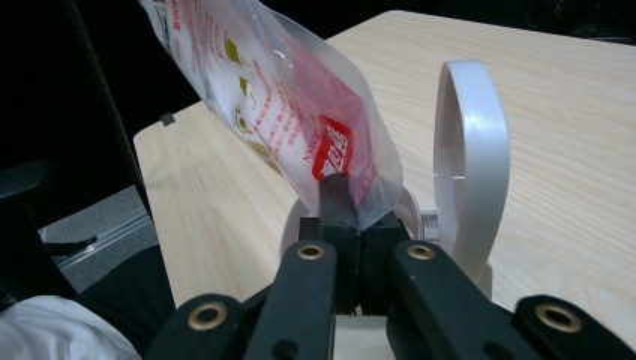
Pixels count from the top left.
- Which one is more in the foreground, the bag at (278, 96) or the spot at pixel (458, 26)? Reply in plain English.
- It looks like the bag at (278, 96) is nearer.
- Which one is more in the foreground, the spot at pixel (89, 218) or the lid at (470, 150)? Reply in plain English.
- It looks like the lid at (470, 150) is nearer.
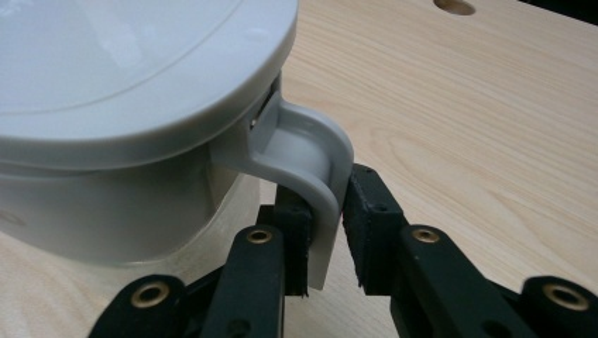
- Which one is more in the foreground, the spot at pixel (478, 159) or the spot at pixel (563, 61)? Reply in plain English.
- It looks like the spot at pixel (478, 159) is nearer.
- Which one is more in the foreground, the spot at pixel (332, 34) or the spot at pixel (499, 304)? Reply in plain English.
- It looks like the spot at pixel (499, 304) is nearer.
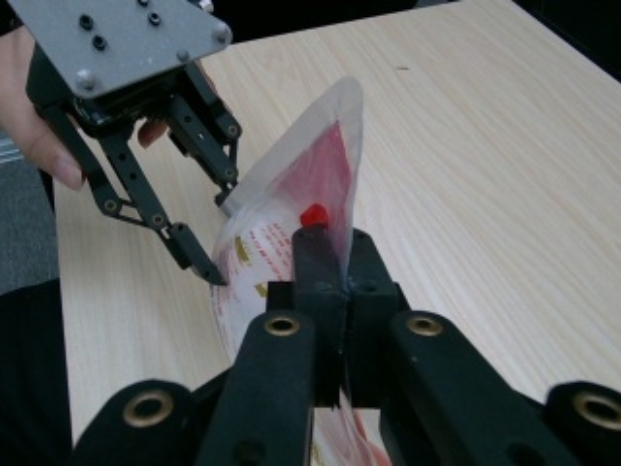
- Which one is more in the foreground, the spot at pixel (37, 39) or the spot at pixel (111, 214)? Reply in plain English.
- It looks like the spot at pixel (37, 39) is nearer.
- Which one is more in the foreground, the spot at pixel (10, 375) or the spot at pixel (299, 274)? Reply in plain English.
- It looks like the spot at pixel (299, 274) is nearer.
